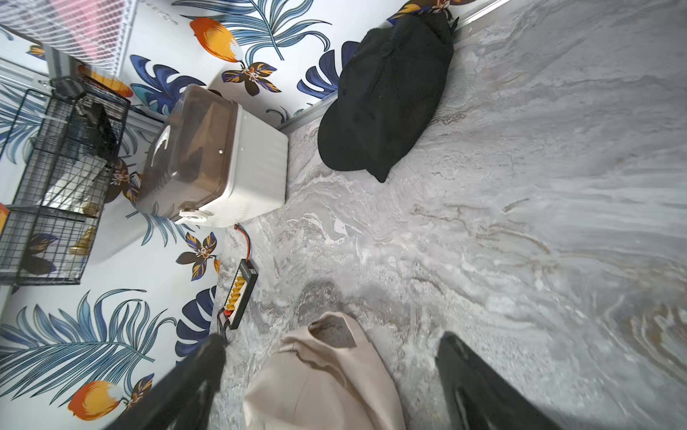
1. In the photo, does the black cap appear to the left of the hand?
no
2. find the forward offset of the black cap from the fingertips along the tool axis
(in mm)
Along the gripper's pointing direction, the black cap lies ahead of the fingertips by 257 millimetres.
